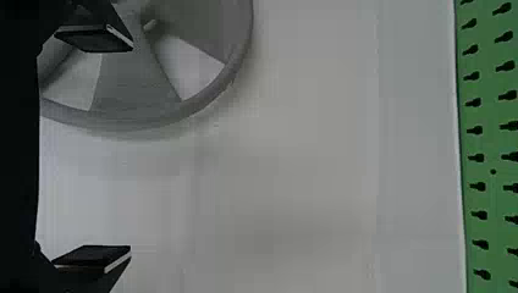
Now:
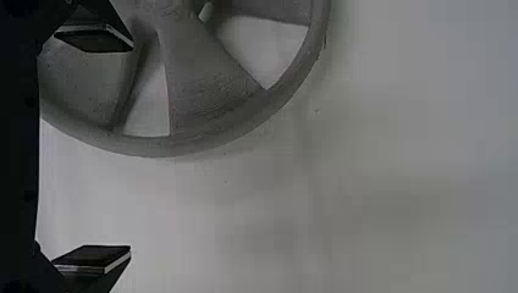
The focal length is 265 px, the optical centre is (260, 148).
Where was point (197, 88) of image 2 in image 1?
[125, 81]
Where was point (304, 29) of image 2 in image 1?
[221, 65]
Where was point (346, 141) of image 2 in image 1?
[231, 153]
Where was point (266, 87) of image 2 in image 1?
[183, 97]
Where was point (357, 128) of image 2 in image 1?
[241, 147]
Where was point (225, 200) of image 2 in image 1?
[123, 177]
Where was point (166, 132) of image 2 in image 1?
[86, 107]
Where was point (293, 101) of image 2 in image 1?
[200, 114]
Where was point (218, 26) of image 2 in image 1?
[156, 38]
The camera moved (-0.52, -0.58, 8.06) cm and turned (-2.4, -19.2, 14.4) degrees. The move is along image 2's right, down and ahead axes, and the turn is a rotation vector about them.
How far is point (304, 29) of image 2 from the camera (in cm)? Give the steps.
In image 1: (221, 65)
Lens distortion: small
Corrected for the turn = (221, 65) rotated by (2.4, 19.2, -14.4) degrees = (289, 54)
Shift in y = 54 - 29 = 25 px
Pixels from centre = 54 - 148 = -94 px
Depth = (focal length · move down - pixels from centre · move ahead) / shift = (265 · (-0.58) - (-94) · 8.06) / 25 = (-153.7 - (-757.64)) / 25 = 603.94 / 25 = 24.2 cm
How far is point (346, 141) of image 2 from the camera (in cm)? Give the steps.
In image 1: (231, 153)
Lens distortion: small
Corrected for the turn = (231, 153) rotated by (2.4, 19.2, -14.4) degrees = (321, 138)
Shift in x = 321 - 346 = -25 px
Pixels from centre = 321 - 260 = 61 px
Depth = (focal length · move right - pixels from centre · move ahead) / shift = (265 · (-0.52) - 61 · 8.06) / (-25) = (-137.8 - 491.66) / (-25) = -629.46 / (-25) = 25.2 cm
